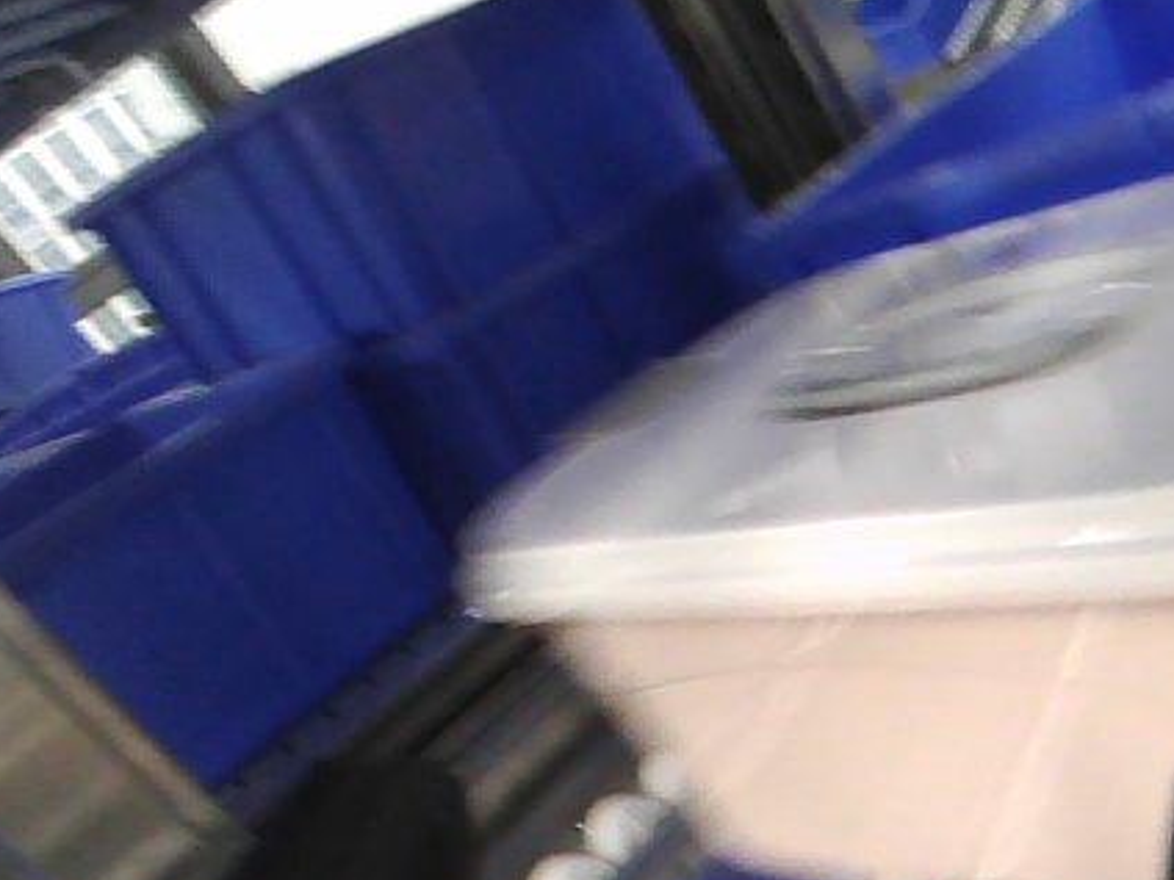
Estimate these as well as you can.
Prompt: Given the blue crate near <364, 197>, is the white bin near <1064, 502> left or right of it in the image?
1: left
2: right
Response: 2

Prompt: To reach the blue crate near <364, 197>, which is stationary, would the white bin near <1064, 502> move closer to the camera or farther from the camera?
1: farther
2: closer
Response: 1

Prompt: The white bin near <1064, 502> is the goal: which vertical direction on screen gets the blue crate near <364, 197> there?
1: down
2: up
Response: 1

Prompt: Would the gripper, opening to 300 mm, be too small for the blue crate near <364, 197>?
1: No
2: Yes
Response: 1

